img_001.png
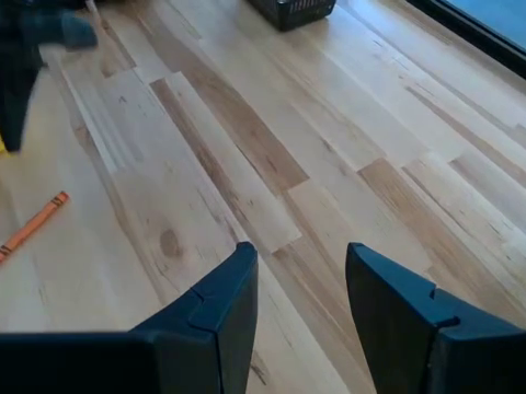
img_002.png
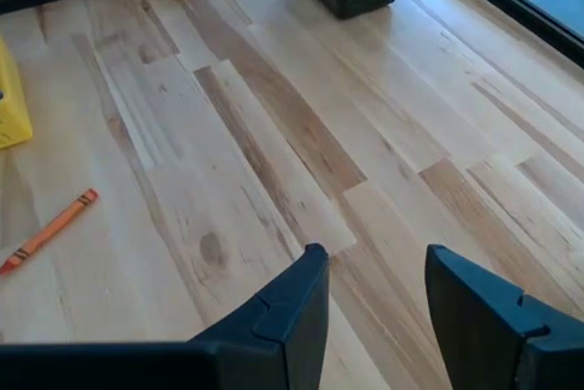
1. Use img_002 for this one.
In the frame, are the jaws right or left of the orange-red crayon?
right
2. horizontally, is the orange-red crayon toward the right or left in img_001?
left
